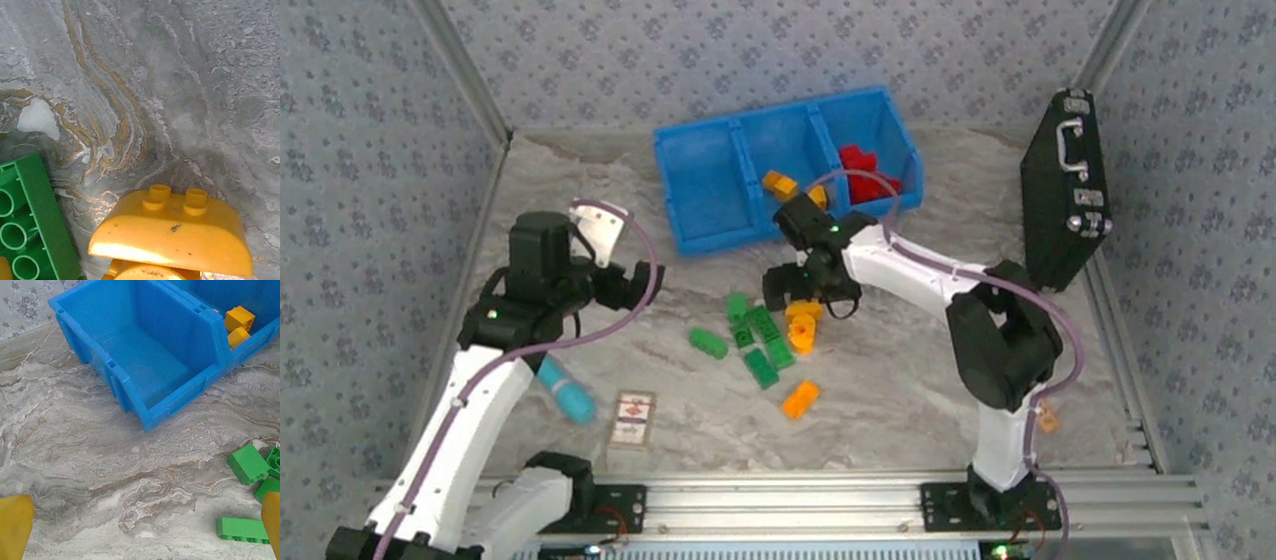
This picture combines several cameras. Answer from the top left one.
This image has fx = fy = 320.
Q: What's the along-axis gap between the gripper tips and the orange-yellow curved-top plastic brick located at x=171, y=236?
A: 2.1 centimetres
